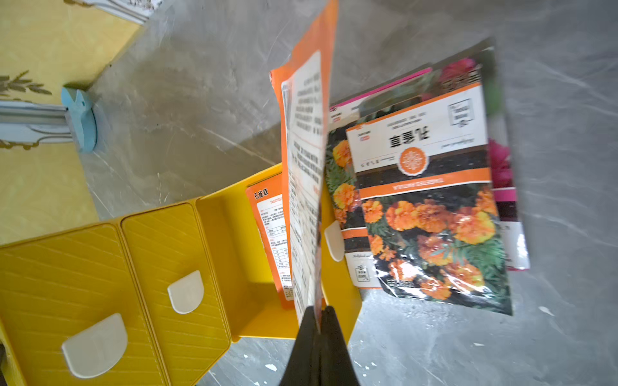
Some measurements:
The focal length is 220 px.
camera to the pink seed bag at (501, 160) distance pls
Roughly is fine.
Its depth is about 18 cm.
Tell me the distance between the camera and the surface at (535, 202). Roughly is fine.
It's 18 cm away.
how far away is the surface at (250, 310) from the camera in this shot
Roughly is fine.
Around 34 cm.
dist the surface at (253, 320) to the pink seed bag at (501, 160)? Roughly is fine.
It comes to 35 cm.
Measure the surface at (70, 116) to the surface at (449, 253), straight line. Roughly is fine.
87 cm
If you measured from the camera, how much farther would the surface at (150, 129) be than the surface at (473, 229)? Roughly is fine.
By about 23 cm.
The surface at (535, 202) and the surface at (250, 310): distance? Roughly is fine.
~36 cm
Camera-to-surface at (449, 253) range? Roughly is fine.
It's about 20 cm away.
